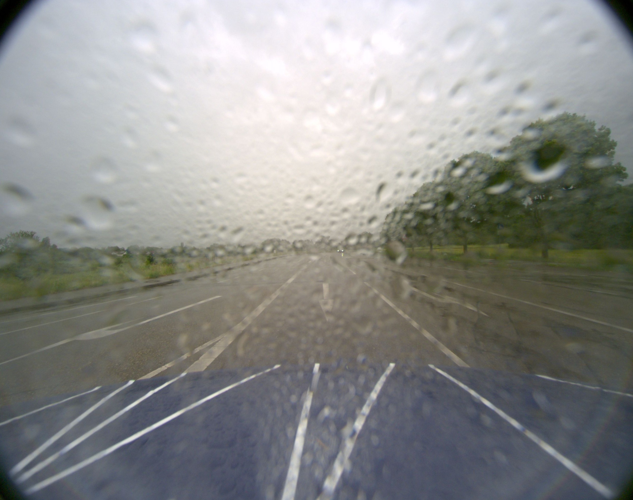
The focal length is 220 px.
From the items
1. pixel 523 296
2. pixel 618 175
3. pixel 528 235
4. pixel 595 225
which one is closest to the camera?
pixel 523 296

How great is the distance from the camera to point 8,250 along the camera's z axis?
93.6 feet

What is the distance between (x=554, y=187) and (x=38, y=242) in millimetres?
56202

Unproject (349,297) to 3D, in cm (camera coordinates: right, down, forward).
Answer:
(106, 148, 734)

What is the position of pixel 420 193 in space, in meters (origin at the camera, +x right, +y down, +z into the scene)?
(17.02, -9.68, 36.82)

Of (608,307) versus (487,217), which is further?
(487,217)

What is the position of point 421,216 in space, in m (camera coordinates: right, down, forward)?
(15.88, -5.43, 34.09)

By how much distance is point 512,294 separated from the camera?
693 centimetres

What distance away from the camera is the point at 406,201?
38493 mm

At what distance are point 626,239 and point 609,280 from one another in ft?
136

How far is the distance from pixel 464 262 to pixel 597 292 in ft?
38.2

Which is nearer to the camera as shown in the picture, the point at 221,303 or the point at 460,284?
the point at 221,303

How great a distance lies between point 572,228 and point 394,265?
49860 millimetres

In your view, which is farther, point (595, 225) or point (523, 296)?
point (595, 225)

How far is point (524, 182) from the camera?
52.7ft

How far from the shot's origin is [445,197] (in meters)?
25.1

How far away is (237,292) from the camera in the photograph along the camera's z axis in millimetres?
9102

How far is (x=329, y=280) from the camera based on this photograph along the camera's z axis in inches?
441

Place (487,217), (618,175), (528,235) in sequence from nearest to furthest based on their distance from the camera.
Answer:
(618,175), (487,217), (528,235)

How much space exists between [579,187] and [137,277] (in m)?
29.0

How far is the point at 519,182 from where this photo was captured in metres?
16.2

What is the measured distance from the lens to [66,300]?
879 cm

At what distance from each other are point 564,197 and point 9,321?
104 feet
